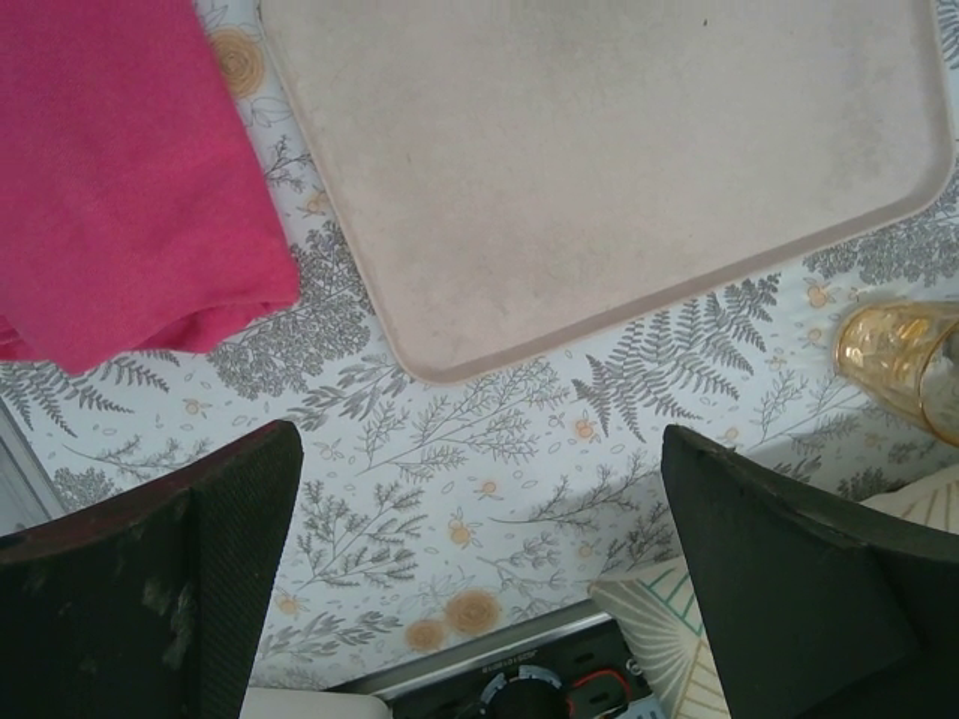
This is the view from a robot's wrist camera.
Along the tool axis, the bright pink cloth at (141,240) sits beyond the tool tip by 173 millimeters.
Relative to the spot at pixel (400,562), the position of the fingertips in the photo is higher.
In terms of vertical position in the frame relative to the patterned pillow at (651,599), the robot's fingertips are further up.
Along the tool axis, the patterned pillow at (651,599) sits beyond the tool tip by 37 millimeters.
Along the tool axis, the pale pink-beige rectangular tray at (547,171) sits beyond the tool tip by 247 millimeters.
